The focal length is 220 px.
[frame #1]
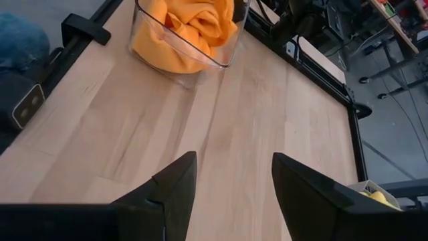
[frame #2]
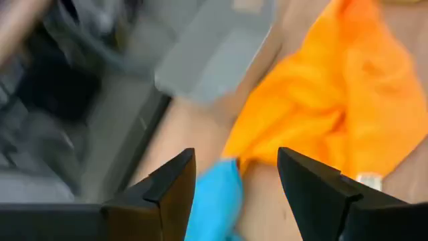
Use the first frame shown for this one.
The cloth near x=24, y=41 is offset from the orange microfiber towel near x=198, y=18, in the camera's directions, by 8.2 in left, 2.9 in down and 3.9 in back.
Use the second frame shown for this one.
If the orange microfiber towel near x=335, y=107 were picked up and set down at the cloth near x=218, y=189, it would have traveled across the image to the left.
